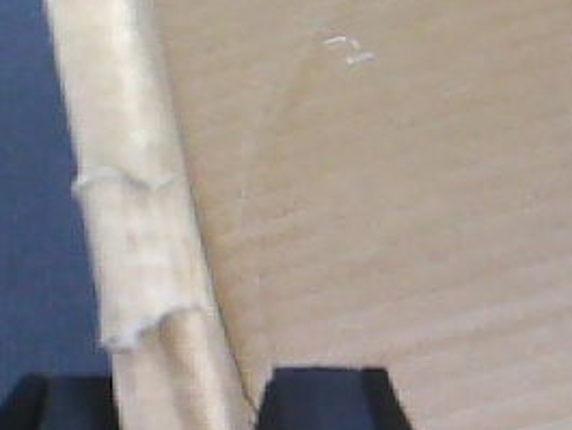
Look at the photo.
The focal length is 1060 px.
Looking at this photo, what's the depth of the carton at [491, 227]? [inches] About 11.7 in.
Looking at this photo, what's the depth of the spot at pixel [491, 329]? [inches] About 11.3 in.
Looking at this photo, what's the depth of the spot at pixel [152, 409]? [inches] About 3.5 in.
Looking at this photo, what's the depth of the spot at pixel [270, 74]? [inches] About 12.1 in.
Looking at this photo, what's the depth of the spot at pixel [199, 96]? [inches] About 12.0 in.
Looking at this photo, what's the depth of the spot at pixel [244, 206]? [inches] About 11.6 in.
